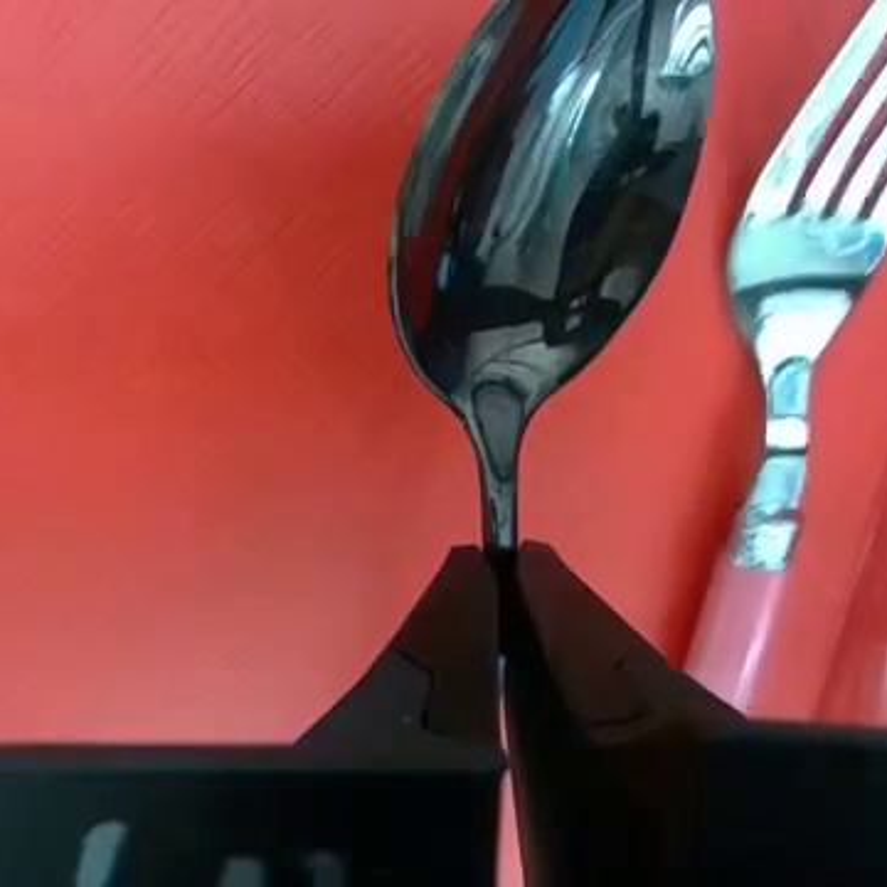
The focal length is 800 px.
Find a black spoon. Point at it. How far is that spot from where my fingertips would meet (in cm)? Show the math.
Where the fingertips would meet: pixel (476, 585), depth ≈ 10.9 cm
Black spoon: pixel (553, 163), depth ≈ 8.7 cm
Forward = object depth − fingertip depth = 8.7 − 10.9 = -2.2 cm
Right of the fingertips ≈ 0.6 cm
Down from the fingertips ≈ -4.9 cm
Total distance = √(forward² + right² + down²) = √((-2.2)² + 0.6² + (-4.9)²) = 5.4 cm
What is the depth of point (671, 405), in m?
0.13
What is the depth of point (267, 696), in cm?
13.4
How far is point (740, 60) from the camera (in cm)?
10.9
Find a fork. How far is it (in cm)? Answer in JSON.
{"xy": [821, 220], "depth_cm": 11.5}
